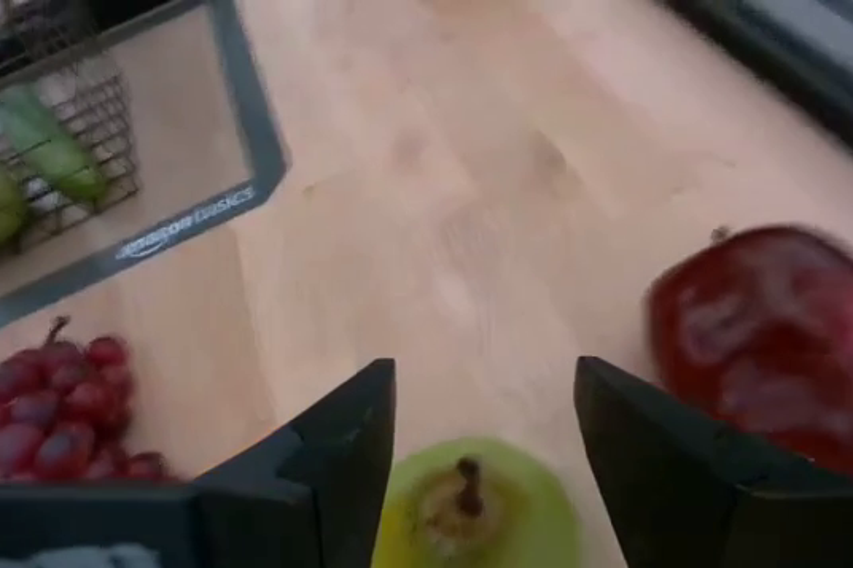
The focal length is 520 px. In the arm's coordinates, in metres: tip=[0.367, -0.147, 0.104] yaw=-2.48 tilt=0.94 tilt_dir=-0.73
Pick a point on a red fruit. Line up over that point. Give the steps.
Red fruit: pixel (777, 350)
Where the gripper would land: (529, 482)
Gap right in the picture: about 0.076 m
Gap up in the picture: about 0.018 m
Picture right, in the arm's axes = (cos(yaw), sin(yaw)) = (cos(-2.48), sin(-2.48)) = (-0.789, -0.614)
Picture up, in the arm's axes = (-sin(yaw), cos(yaw)) = (0.614, -0.789)
Move = gap right * picture right + gap up * picture up = 0.076 * (-0.789, -0.614) + 0.018 * (0.614, -0.789) = (-0.049, -0.061) m
Goal = tip + move = (0.367, -0.147) + (-0.049, -0.061) = (0.318, -0.208) m
Length of the move = sqrt((-0.049)^2 + (-0.061)^2) = 0.078 m
Lined up before moving (within 0.02 m)? 0.078 >= 0.02, so no
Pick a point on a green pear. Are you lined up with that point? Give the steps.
Green pear: pixel (471, 508)
Where the gripper would land: (529, 482)
Gap right in the picture: about -0.022 m
Gap up in the picture: about -0.010 m
Picture right, in the arm's axes = (cos(yaw), sin(yaw)) = (cos(-2.48), sin(-2.48)) = (-0.789, -0.614)
Picture up, in the arm's axes = (-sin(yaw), cos(yaw)) = (0.614, -0.789)
Move = gap right * picture right + gap up * picture up = -0.022 * (-0.789, -0.614) + (-0.010) * (0.614, -0.789) = (0.011, 0.021) m
Goal = tip + move = (0.367, -0.147) + (0.011, 0.021) = (0.378, -0.126) m
Length of the move = sqrt(0.011^2 + 0.021^2) = 0.024 m
Lined up (within 0.02 m)? 0.024 >= 0.02, so no
